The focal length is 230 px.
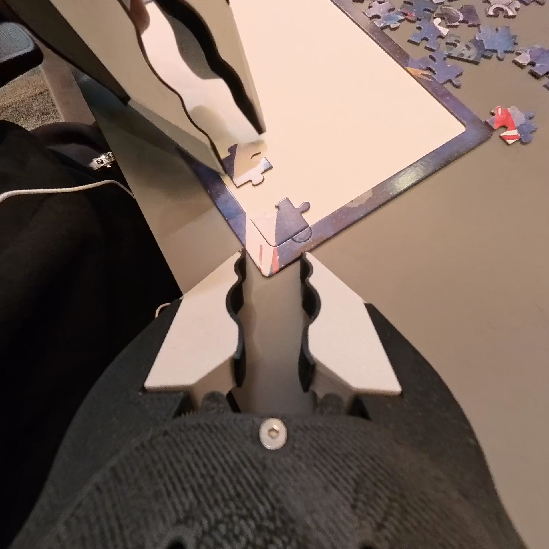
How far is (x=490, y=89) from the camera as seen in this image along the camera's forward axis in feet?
0.65

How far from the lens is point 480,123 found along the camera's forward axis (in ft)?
0.61

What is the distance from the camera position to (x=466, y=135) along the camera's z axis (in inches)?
7.18

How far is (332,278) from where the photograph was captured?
10.8 centimetres

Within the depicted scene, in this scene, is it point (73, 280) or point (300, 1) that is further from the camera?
point (300, 1)

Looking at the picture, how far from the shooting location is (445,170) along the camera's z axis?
175 millimetres

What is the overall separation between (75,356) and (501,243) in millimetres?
276

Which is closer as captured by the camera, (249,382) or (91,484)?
(91,484)

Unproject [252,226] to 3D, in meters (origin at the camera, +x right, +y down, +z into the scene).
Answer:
(-0.015, -0.034, 0.161)

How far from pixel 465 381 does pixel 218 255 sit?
0.17 meters

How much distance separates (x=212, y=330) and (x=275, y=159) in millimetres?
145

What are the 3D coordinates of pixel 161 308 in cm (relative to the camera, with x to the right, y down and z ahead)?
(-8.3, 2.5, 17.0)

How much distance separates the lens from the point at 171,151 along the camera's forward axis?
0.18 m

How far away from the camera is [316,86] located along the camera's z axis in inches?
7.67

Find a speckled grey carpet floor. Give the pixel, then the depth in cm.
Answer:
[27, 98], 105.5 cm

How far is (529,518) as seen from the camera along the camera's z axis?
12.0 centimetres

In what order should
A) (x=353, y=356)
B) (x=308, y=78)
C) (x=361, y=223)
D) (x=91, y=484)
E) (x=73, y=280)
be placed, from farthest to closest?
(x=308, y=78) → (x=361, y=223) → (x=73, y=280) → (x=353, y=356) → (x=91, y=484)

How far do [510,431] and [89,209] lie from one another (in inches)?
11.20
